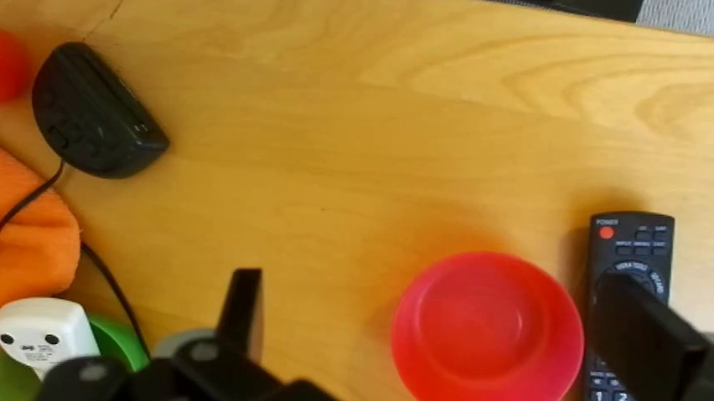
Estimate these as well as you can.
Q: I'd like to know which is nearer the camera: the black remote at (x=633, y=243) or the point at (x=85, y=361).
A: The point at (x=85, y=361).
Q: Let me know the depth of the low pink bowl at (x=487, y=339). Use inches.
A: 17.7 in.
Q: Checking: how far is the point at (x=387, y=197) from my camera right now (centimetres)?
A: 44.7 cm.
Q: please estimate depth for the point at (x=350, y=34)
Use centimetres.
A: 44.0 cm.
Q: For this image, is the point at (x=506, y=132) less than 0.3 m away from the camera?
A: No.
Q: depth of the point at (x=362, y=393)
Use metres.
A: 0.461 m.
